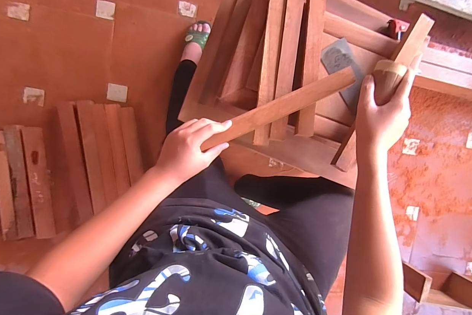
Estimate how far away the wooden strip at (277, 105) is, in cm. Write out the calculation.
Opposite edges: (201, 145), (354, 75)
Real span ≈ 30.8 cm
Span in pixels = √((354 - 201)² + (145 - 75)²) = 168 px
Focal length ≈ 250 px
Depth = focal length × real span / span in pixels = 250 × 30.8 / 168 = 45.8 cm
